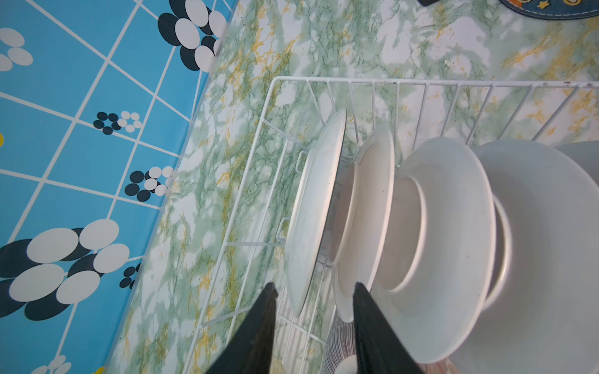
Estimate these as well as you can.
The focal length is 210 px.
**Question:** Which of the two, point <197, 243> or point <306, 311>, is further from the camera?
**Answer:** Point <197, 243>

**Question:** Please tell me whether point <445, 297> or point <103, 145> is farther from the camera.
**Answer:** Point <103, 145>

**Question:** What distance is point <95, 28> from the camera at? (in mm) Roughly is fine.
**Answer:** 346 millimetres

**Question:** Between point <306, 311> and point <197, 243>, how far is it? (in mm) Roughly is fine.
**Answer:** 243 millimetres

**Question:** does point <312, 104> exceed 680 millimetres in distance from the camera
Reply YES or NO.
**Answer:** NO

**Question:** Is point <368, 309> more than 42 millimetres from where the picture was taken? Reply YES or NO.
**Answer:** YES

